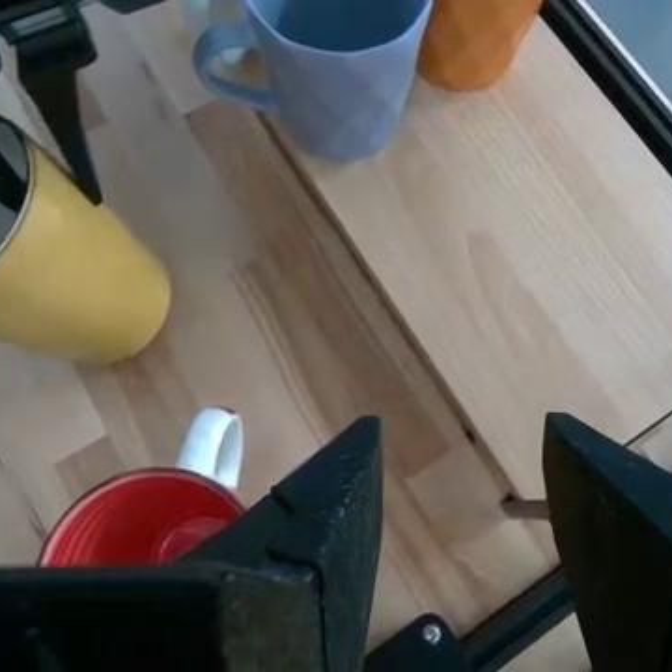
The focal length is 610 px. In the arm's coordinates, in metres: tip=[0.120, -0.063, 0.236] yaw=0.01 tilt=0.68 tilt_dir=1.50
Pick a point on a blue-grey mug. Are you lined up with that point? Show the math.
Blue-grey mug: pixel (335, 92)
Where the gripper would land if lowered straight down: (398, 506)
Error right in the picture: about -0.038 m
Error up in the picture: about 0.186 m
Picture right, in the arm's axes = (cos(yaw), sin(yaw)) = (cos(0.01), sin(0.01)) = (1.000, 0.010)
Picture up, in the arm's axes = (-sin(yaw), cos(yaw)) = (-0.010, 1.000)
Move = error right * picture right + error up * picture up = -0.038 * (1.000, 0.010) + 0.186 * (-0.010, 1.000) = (-0.040, 0.186) m
New position = tip + move = (0.120, -0.063) + (-0.040, 0.186) = (0.080, 0.123) m
Distance to move = sqrt((-0.040)^2 + 0.186^2) = 0.190 m
Lined up (within 0.02 m)? 0.190 >= 0.02, so no
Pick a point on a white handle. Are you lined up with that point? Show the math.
White handle: pixel (210, 454)
Where the gripper would land if lowered straight down: (398, 506)
Error right in the picture: about -0.086 m
Error up in the picture: about 0.016 m
Picture right, in the arm's axes = (cos(yaw), sin(yaw)) = (cos(0.01), sin(0.01)) = (1.000, 0.010)
Picture up, in the arm's axes = (-sin(yaw), cos(yaw)) = (-0.010, 1.000)
Move = error right * picture right + error up * picture up = -0.086 * (1.000, 0.010) + 0.016 * (-0.010, 1.000) = (-0.086, 0.015) m
New position = tip + move = (0.120, -0.063) + (-0.086, 0.015) = (0.034, -0.048) m
Distance to move = sqrt((-0.086)^2 + 0.015^2) = 0.087 m
Lined up (within 0.02 m)? 0.087 >= 0.02, so no
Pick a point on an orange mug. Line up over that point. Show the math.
Orange mug: pixel (476, 34)
Where the gripper would land if lowered straight down: (398, 506)
Error right in the picture: about 0.036 m
Error up in the picture: about 0.247 m
Picture right, in the arm's axes = (cos(yaw), sin(yaw)) = (cos(0.01), sin(0.01)) = (1.000, 0.010)
Picture up, in the arm's axes = (-sin(yaw), cos(yaw)) = (-0.010, 1.000)
Move = error right * picture right + error up * picture up = 0.036 * (1.000, 0.010) + 0.247 * (-0.010, 1.000) = (0.034, 0.247) m
New position = tip + move = (0.120, -0.063) + (0.034, 0.247) = (0.154, 0.184) m
Distance to move = sqrt(0.034^2 + 0.247^2) = 0.249 m
Lined up to begin with (within 0.02 m)? 0.249 >= 0.02, so no
